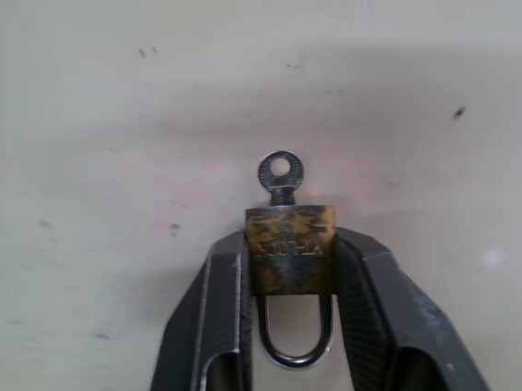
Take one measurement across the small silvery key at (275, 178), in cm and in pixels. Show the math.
Physical span ≈ 1.2 cm
Opposite edges: (258, 178), (302, 178)
Span in pixels = 302 - 258 = 44 px
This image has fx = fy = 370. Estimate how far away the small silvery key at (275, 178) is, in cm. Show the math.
Distance = focal length · physical span / span in pixels = 370 · 1.2 / 44 = 10.1 cm
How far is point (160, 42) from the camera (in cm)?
11.3
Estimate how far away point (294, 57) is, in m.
0.11
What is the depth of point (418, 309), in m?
0.06
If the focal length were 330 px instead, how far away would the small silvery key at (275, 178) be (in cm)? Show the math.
Distance = focal length · physical span / span in pixels = 330 · 1.2 / 44 = 9.0 cm
